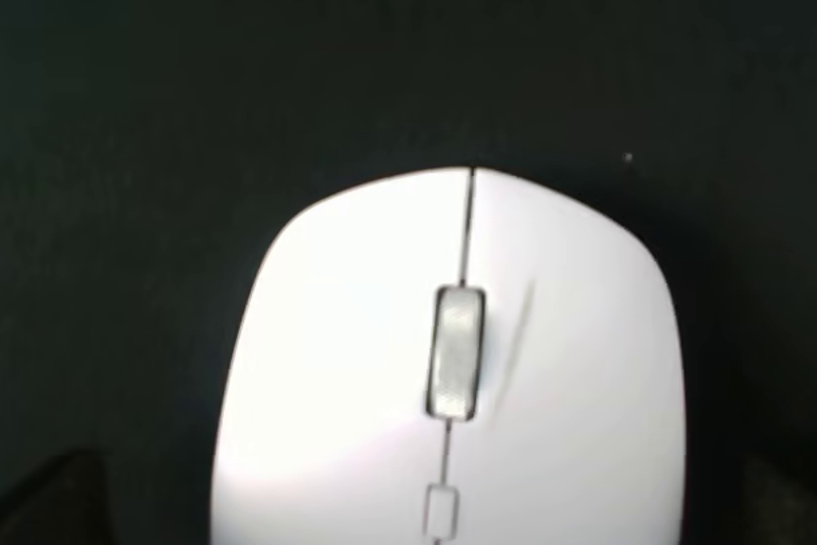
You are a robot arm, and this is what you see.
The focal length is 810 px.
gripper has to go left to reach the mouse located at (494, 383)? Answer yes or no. No.
